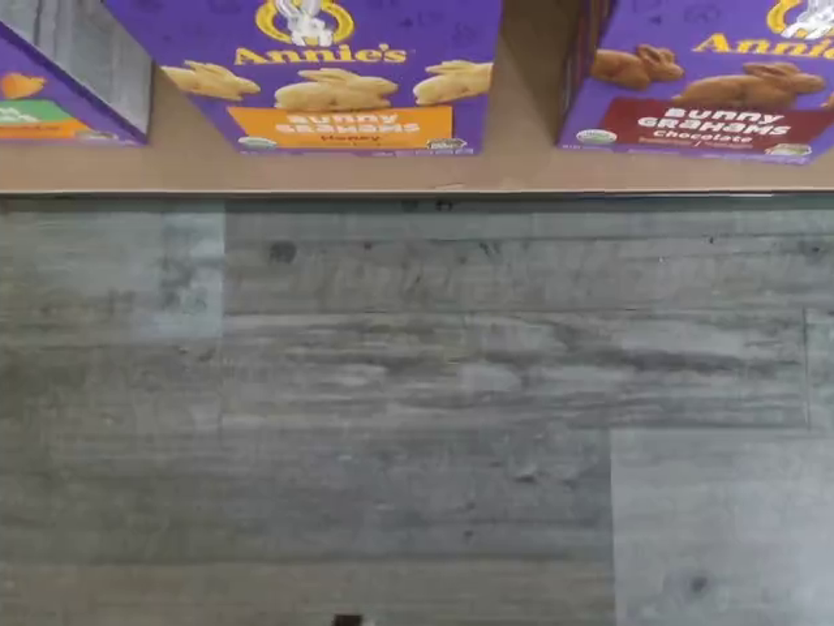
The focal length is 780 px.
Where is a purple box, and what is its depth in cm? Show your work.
Pixel: (296, 77)
Endpoints: (171, 77), (490, 77)
Span in the image = 490 − 171 = 319 px
Physical span ≈ 13.4 cm
Distance from the camera = focal length × physical span / span in the image = 780 × 13.4 / 319 = 32.8 cm
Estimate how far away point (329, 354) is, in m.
0.507
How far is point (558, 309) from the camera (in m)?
0.505
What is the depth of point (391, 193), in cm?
44.9
